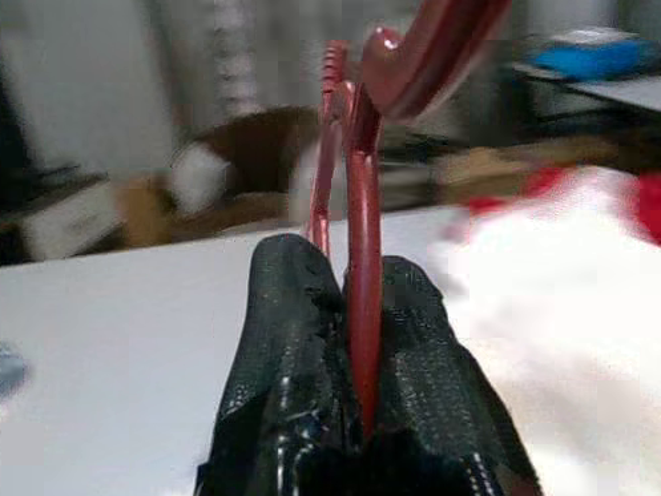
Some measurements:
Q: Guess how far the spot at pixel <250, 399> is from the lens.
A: 0.060 m.
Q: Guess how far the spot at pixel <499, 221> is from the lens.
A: 0.429 m.
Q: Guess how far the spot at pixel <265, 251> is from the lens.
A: 0.087 m.
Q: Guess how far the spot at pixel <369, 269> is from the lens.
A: 0.073 m.
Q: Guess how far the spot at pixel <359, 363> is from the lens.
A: 0.067 m.
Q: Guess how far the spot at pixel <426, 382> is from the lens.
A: 0.063 m.
